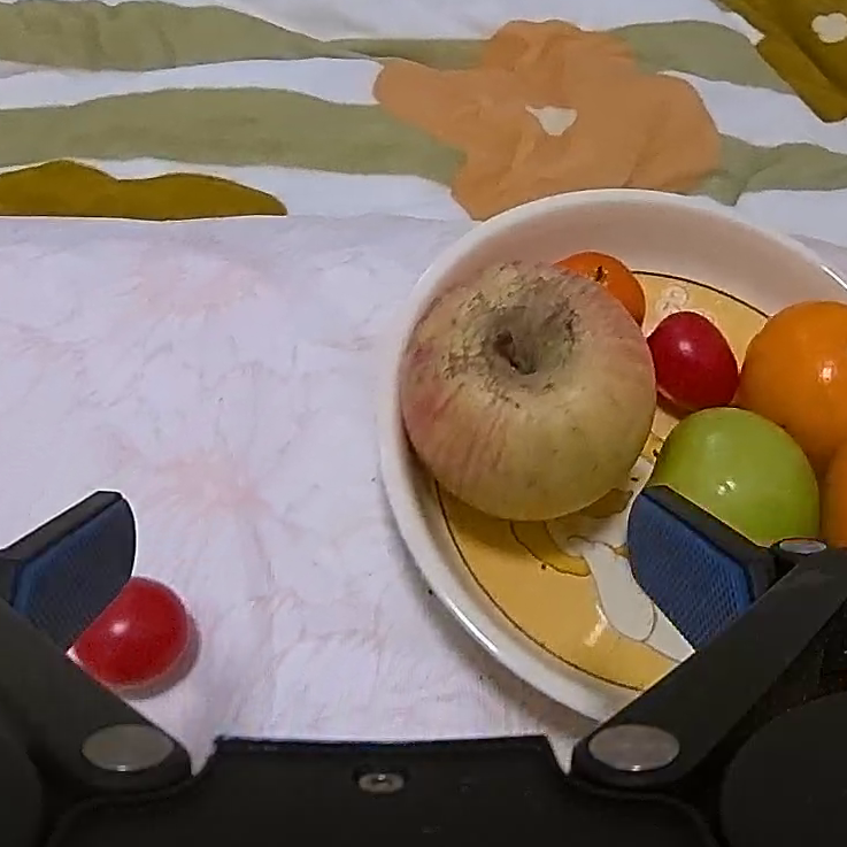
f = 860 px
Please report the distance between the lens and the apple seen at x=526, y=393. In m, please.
0.22 metres
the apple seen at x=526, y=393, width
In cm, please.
7 centimetres
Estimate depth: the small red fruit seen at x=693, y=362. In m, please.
0.28 metres
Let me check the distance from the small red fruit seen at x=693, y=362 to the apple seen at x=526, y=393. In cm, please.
9 centimetres
